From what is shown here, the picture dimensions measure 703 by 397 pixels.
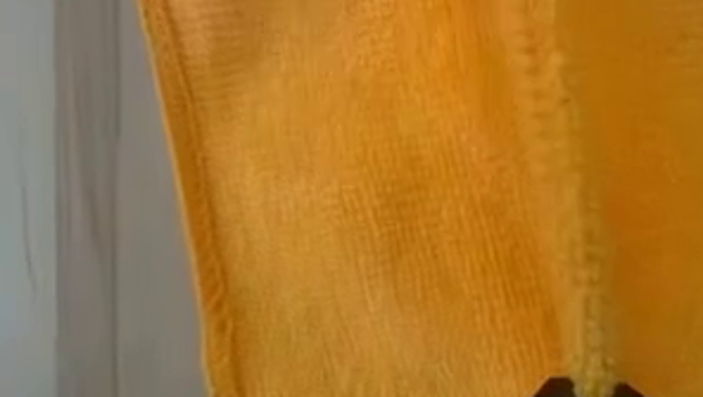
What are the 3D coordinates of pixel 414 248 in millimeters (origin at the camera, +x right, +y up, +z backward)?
(11, -8, -129)

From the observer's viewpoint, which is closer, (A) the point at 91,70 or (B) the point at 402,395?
(B) the point at 402,395

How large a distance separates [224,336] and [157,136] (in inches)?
1.52

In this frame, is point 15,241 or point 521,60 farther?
point 15,241

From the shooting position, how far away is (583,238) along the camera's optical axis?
12.1 cm

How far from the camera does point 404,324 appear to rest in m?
0.129

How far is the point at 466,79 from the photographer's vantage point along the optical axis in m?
0.131

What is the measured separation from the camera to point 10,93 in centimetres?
15.9

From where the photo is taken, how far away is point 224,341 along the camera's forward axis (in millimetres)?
138

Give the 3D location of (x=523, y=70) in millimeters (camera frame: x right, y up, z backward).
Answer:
(29, 21, -127)

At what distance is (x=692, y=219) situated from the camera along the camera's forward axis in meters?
0.118

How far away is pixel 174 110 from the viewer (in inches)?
5.72

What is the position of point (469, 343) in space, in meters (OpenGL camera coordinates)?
(0.019, -0.024, -0.125)

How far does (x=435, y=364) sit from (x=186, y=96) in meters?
0.064

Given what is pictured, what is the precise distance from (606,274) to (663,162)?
0.021 meters

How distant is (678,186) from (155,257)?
0.305 feet

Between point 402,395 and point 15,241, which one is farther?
point 15,241

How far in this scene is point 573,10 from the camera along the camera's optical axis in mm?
125

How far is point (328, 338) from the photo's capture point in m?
0.133

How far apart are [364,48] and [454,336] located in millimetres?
51
